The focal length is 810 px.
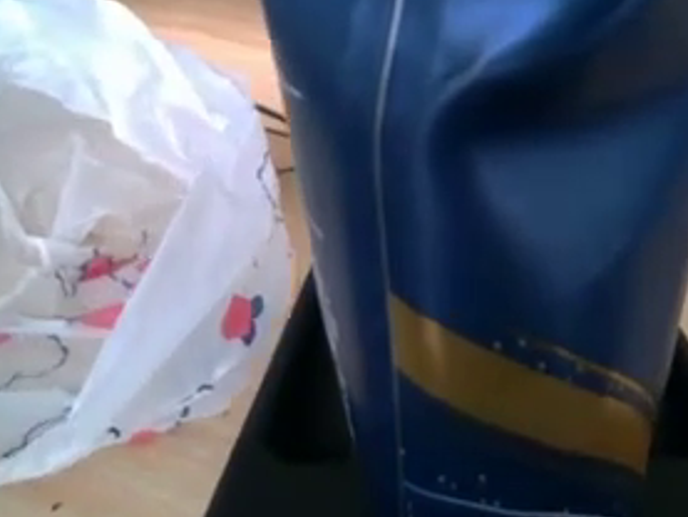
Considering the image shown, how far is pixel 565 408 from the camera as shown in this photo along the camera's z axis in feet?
0.200

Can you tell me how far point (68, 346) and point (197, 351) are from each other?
11.6 cm

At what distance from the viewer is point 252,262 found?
38.1 cm

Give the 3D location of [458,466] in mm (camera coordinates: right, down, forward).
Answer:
(9, 16, 63)

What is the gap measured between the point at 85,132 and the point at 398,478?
0.488 metres

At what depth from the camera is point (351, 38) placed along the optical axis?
0.166 ft

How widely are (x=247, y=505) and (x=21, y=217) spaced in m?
0.503

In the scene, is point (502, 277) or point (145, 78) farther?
point (145, 78)

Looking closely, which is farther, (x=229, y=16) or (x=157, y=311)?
(x=229, y=16)

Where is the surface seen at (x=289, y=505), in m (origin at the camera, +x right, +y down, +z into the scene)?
(-0.005, 0.023, 0.076)

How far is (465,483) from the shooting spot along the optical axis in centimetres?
6.4

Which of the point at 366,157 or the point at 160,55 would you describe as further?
the point at 160,55

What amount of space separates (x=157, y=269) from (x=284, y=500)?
27.4cm

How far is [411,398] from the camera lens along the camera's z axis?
0.062 m

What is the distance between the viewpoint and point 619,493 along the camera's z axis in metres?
0.066

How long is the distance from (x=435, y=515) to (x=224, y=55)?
0.732m

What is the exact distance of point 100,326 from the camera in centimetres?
43.6

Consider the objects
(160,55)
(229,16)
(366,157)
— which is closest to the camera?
(366,157)

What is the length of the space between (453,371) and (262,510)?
0.027m

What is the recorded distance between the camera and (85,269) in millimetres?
503

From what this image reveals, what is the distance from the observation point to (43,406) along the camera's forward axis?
0.382 meters

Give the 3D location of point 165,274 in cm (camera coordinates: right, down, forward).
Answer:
(-7.3, 0.7, 34.0)

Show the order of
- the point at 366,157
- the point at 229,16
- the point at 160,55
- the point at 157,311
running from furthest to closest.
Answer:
the point at 229,16 > the point at 160,55 > the point at 157,311 > the point at 366,157
